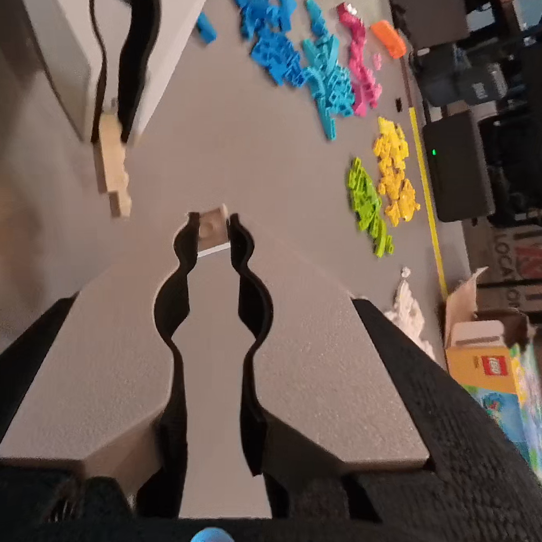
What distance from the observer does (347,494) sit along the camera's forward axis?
2.57 inches

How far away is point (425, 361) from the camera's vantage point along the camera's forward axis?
0.282ft

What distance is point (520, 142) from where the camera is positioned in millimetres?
2293

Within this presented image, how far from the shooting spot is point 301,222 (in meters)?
0.286

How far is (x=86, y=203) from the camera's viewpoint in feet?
0.499

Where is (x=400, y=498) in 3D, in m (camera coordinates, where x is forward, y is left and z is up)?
(0.064, -0.017, -0.031)

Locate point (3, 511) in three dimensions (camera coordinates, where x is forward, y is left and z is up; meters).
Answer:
(0.055, 0.036, -0.032)

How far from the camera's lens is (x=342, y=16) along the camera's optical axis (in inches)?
15.68

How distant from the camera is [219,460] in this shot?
0.194m

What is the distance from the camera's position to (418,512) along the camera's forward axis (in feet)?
0.204

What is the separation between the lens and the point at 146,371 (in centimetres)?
7.7
